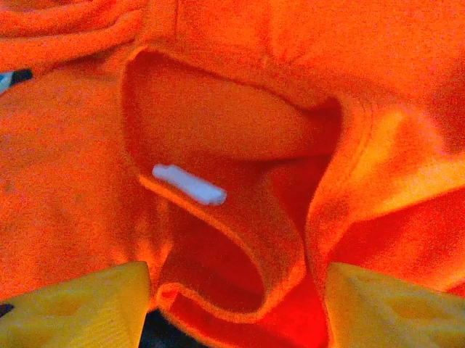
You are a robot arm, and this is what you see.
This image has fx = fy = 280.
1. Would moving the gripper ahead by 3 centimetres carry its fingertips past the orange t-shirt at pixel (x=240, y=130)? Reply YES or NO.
NO
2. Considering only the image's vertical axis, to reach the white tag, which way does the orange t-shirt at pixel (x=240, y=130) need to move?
down
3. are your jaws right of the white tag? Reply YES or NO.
YES
